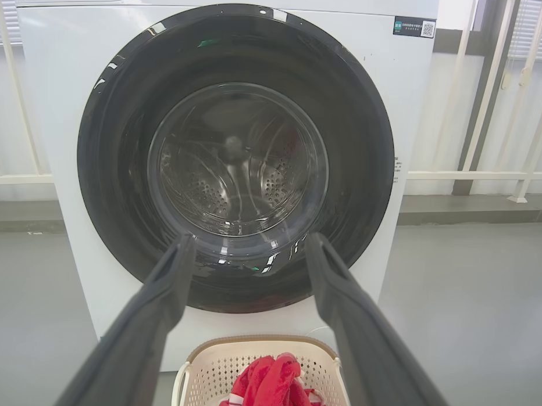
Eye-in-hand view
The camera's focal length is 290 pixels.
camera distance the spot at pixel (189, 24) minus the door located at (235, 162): -0.154 m
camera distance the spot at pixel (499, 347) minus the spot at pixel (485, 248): -0.466 m
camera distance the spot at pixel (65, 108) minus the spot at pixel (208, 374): -0.158 m
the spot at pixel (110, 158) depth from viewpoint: 0.395 m
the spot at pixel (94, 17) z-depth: 0.348 m
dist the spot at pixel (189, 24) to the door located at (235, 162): 0.219 m
